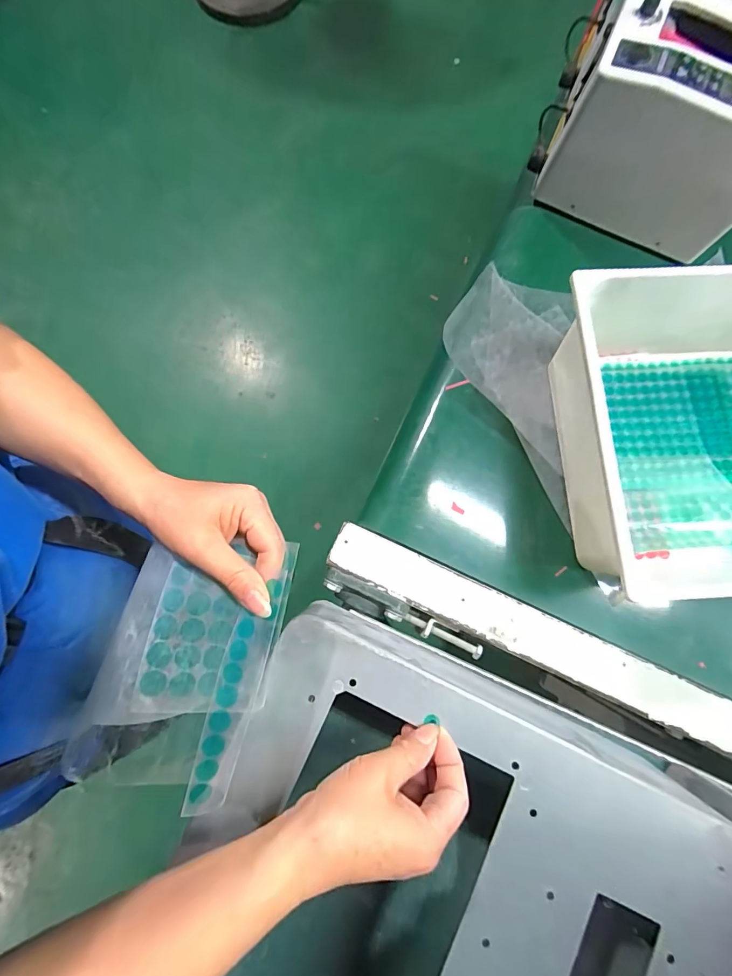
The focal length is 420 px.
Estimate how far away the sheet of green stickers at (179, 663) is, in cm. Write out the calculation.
Endpoints: (292, 543), (183, 816)
Real size ~ 17.8 cm
Apparent size = sqrt((292 - 183)**2 + (816 - 543)**2) = 294 px
Depth = focal length * real size / apparent size = 420 * 17.8 / 294 = 25.4 cm
